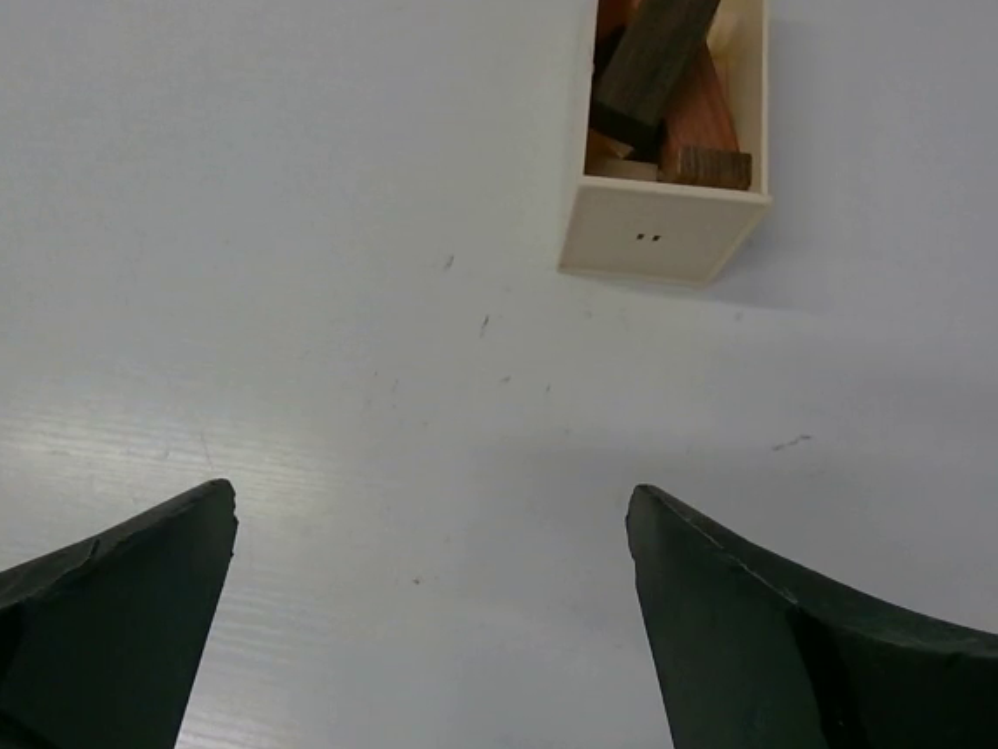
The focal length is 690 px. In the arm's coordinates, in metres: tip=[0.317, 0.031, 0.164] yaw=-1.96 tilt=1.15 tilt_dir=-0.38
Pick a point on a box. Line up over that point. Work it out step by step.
Box: at (658, 238)
Going straight down, the gripper lands at: (457, 554)
Error right in the image ≈ 0.089 m
Error up in the image ≈ 0.133 m
Image right, in the arm's axes = (cos(yaw), sin(yaw)) = (cos(-1.96), sin(-1.96)) = (-0.379, -0.925)
Image up, in the arm's axes = (-sin(yaw), cos(yaw)) = (0.925, -0.379)
Move = error right × image right + error up × image up = 0.089 × (-0.379, -0.925) + 0.133 × (0.925, -0.379) = (0.089, -0.133) m
New position = tip + move = (0.317, 0.031) + (0.089, -0.133) = (0.406, -0.102) m
Length of the move = √(0.089² + (-0.133)²) = 0.160 m
Lined up to begin with (within 0.02 m)? 0.160 ≥ 0.02, so no
